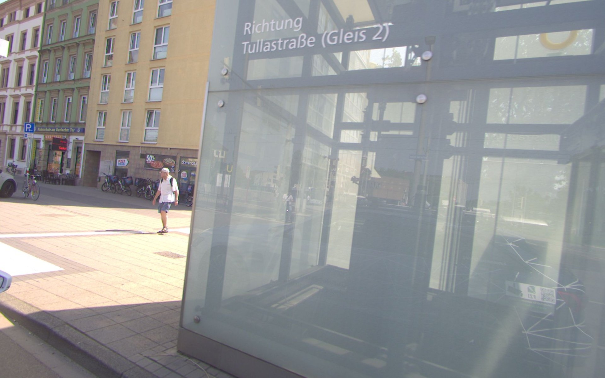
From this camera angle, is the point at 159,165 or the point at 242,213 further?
the point at 159,165

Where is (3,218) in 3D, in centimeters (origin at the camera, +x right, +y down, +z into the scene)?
(-790, 52, 818)

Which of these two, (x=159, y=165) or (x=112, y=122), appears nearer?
(x=159, y=165)

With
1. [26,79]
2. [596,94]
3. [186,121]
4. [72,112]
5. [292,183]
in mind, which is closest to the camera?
[596,94]

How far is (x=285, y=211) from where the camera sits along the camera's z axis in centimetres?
221

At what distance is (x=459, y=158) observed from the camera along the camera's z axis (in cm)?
176

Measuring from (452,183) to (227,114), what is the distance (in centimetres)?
168

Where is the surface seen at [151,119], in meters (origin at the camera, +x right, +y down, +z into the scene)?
(-10.61, -5.19, 21.64)

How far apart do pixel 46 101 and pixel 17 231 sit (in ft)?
92.6

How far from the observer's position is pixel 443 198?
5.89 feet

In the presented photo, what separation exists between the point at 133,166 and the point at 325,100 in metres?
22.7

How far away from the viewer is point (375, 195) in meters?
1.95

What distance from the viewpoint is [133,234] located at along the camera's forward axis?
8.03m

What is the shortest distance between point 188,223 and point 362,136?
1031cm

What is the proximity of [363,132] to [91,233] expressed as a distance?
7823 millimetres

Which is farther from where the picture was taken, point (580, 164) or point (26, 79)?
point (26, 79)

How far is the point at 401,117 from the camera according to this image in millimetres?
1900

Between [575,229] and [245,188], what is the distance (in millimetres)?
1964

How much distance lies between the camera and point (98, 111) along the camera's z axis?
23761 millimetres

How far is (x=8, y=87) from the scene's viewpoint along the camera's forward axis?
102 ft

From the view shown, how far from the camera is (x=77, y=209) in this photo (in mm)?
11867

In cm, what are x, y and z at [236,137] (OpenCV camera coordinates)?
(-52, -45, 239)

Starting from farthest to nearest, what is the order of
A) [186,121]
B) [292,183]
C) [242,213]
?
[186,121]
[242,213]
[292,183]
